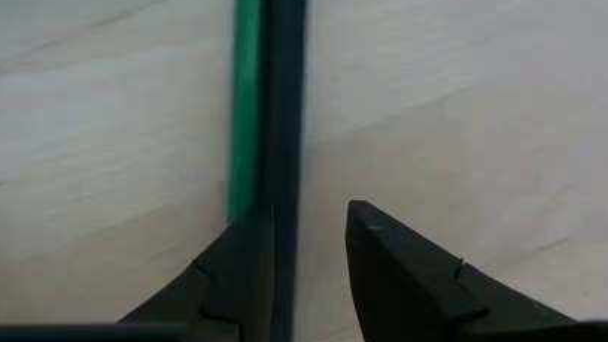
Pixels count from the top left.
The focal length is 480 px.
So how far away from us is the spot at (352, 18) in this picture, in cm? Maybe 11.9 cm.
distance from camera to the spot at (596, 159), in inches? Depth: 5.2 in.
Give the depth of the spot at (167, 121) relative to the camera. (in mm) Approximately 117 mm.
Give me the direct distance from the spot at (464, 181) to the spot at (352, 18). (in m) The distance is about 0.050 m.
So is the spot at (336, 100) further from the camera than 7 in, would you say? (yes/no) No
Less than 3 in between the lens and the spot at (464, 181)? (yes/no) No
